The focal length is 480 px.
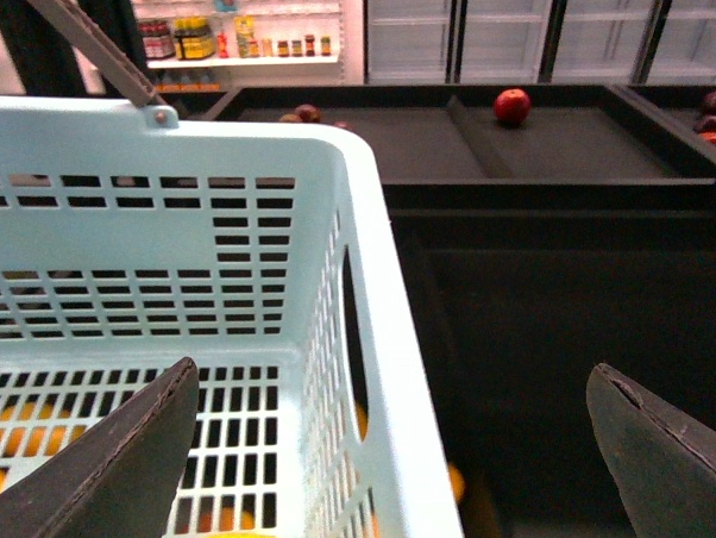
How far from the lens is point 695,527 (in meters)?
0.074

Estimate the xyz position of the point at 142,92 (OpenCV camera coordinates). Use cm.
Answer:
(-11.8, -9.6, 25.6)

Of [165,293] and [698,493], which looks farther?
[165,293]

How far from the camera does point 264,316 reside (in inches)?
14.68

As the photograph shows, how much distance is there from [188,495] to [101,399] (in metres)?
0.101

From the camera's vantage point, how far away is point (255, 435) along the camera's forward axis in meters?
0.340

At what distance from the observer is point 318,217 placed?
11.99 inches

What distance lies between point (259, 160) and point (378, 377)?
17.1 cm

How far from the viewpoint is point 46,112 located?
0.260 m

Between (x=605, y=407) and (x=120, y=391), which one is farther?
(x=120, y=391)

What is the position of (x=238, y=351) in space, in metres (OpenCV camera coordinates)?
(-0.096, 0.066, 0.378)

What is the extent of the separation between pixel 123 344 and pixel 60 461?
328mm

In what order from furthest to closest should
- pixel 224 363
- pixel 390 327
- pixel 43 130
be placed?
pixel 224 363
pixel 43 130
pixel 390 327

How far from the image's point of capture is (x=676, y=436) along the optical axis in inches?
3.04

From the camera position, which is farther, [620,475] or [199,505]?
[199,505]

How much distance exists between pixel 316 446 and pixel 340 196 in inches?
5.75

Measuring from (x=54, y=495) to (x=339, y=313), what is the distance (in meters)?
0.184

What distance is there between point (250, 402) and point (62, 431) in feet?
0.427

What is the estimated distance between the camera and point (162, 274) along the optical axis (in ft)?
1.134

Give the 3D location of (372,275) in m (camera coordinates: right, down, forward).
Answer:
(0.006, 0.003, 0.204)

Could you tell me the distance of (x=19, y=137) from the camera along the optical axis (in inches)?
10.40

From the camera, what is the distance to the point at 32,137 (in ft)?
0.870

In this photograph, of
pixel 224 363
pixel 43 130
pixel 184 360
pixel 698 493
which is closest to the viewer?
pixel 698 493
